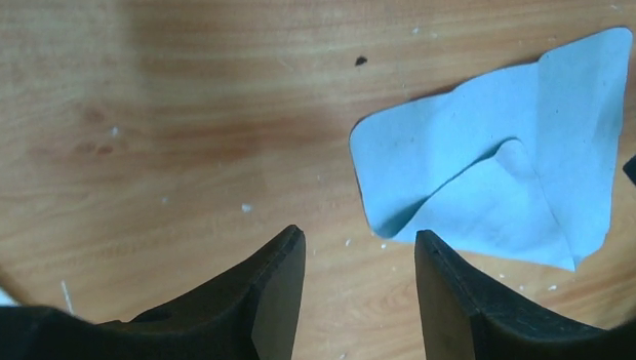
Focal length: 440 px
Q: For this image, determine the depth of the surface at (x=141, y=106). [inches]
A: Around 5.6 inches.
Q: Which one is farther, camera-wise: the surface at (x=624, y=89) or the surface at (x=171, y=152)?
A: The surface at (x=624, y=89).
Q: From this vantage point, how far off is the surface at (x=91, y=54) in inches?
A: Around 5.2 inches.
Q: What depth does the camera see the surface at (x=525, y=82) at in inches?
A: Around 7.0 inches.
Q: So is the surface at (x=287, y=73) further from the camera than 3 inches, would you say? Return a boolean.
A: True
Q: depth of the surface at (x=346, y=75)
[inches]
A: Around 6.1 inches.
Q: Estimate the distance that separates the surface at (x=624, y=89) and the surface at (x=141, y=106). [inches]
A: Around 8.2 inches.
